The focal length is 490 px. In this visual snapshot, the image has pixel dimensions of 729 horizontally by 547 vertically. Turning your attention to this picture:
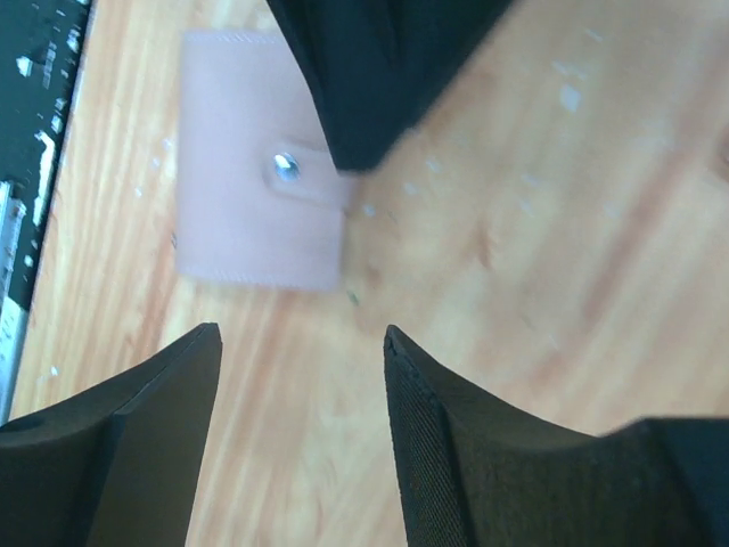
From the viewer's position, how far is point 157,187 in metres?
0.225

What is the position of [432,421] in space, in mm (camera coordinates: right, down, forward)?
(11, 25, 86)

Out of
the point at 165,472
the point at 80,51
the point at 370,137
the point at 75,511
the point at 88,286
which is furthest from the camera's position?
the point at 88,286

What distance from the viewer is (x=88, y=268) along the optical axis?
23.4cm

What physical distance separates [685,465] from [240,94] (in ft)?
0.645

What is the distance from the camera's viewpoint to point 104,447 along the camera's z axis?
0.222ft

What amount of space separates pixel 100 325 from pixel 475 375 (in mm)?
196

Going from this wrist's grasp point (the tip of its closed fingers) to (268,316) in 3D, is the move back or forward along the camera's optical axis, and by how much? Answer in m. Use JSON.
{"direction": "forward", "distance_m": 0.097}

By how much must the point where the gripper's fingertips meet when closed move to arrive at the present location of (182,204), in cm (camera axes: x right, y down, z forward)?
(-6.0, -4.9, 6.1)

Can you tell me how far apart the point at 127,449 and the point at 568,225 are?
0.711ft

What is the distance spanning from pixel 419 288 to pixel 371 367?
0.048 meters

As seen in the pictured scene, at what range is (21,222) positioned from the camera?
227 millimetres

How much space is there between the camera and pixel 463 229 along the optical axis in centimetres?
23.8

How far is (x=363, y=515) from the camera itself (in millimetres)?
280

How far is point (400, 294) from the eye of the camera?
0.804 ft

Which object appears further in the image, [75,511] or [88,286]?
[88,286]

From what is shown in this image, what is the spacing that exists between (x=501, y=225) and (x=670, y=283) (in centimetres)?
8.7

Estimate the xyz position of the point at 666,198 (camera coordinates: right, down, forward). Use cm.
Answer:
(13.8, -3.4, 23.7)

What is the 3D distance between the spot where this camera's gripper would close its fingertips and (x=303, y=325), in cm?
10.1

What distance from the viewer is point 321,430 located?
26.4cm

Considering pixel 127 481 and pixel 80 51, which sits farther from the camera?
pixel 80 51

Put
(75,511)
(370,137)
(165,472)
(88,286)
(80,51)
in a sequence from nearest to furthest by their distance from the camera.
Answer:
1. (75,511)
2. (165,472)
3. (370,137)
4. (80,51)
5. (88,286)

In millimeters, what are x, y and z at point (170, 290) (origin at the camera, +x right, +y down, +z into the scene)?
(-98, 8, 239)

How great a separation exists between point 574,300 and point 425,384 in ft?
0.580

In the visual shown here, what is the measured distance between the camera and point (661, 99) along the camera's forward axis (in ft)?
0.740

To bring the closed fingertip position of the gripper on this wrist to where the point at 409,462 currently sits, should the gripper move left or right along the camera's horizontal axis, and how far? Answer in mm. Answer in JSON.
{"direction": "right", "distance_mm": 30}

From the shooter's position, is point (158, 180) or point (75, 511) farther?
point (158, 180)
